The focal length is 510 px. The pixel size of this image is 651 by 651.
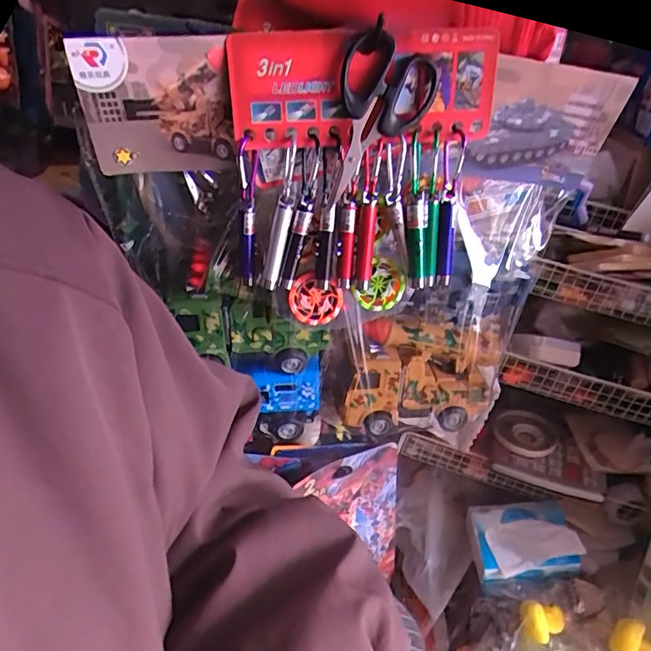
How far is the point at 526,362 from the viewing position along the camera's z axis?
0.58 meters

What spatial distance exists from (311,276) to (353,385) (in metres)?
0.14

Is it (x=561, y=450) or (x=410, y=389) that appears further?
(x=561, y=450)

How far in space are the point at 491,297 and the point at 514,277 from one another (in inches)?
1.11

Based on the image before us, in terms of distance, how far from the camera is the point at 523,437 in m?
0.65

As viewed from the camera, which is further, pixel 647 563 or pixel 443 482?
pixel 443 482

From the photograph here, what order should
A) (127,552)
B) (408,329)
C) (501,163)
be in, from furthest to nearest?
(408,329) → (501,163) → (127,552)

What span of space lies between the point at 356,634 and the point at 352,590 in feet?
0.07

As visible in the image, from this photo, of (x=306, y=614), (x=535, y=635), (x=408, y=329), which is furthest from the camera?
(x=535, y=635)

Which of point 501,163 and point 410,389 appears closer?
point 501,163

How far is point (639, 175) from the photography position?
0.59 meters

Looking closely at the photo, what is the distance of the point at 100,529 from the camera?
197 millimetres

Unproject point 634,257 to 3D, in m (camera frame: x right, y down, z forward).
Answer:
(0.303, -0.067, 0.497)

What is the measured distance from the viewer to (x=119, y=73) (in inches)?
12.49

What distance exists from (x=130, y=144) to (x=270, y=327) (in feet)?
0.59

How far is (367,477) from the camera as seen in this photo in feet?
1.92

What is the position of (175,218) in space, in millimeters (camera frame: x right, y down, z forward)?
(-123, -88, 415)

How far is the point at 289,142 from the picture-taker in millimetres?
342

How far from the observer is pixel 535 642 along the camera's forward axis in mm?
562

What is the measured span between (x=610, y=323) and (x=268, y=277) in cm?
41.3

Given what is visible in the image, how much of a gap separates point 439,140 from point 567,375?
360mm

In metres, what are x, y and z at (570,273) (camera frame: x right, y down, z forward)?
(0.257, -0.054, 0.531)

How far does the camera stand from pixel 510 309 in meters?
0.47
